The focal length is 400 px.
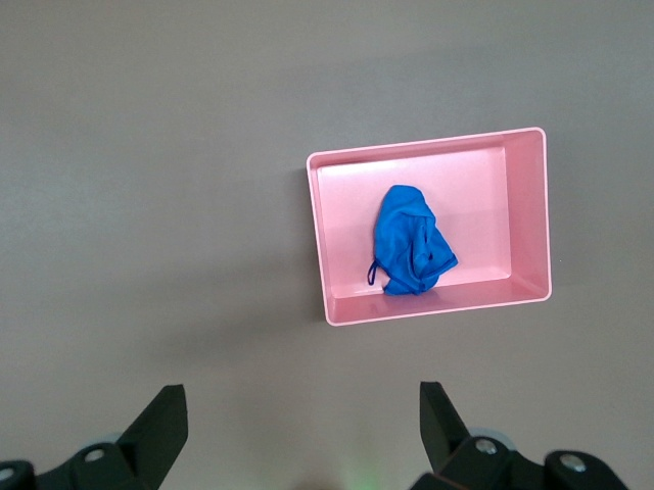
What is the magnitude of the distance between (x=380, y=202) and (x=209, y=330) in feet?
1.151

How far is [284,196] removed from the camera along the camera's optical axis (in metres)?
0.628

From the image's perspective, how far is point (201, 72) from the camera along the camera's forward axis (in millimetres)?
600

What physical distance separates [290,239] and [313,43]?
0.989 feet

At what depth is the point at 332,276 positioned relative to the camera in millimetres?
646

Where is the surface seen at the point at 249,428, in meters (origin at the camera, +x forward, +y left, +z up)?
(0.683, 0.138, -0.316)

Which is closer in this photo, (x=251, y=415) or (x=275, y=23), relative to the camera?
(x=275, y=23)

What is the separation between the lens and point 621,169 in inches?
24.54

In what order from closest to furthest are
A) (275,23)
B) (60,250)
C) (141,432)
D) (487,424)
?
(141,432) < (275,23) < (60,250) < (487,424)

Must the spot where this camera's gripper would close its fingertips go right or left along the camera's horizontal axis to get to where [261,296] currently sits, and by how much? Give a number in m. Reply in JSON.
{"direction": "left", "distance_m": 0.101}

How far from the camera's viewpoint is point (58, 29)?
0.590m

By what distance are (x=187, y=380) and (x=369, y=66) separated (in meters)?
0.590

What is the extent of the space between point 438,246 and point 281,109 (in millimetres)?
323

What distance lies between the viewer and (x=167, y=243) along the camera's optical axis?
63.7 centimetres

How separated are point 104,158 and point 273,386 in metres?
0.460

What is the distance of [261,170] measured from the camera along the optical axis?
0.622 meters

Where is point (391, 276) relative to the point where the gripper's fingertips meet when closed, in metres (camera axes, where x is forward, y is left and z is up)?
(0.461, -0.109, 0.013)

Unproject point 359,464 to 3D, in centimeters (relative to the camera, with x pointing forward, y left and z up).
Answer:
(69.4, -5.2, -38.6)

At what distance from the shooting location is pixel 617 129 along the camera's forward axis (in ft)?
2.016

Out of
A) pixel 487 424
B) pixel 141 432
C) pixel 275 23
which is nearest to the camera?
pixel 141 432

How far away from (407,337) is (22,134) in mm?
693

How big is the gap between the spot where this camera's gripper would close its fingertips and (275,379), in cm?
53.9

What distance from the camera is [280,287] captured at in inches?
25.53

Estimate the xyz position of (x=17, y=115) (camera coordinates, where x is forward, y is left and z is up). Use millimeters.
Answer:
(608, 483, 203)

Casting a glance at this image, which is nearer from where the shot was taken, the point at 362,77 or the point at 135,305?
the point at 362,77

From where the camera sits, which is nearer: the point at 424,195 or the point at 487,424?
the point at 424,195

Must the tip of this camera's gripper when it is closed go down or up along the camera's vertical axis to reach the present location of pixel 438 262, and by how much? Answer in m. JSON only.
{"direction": "up", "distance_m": 0.034}
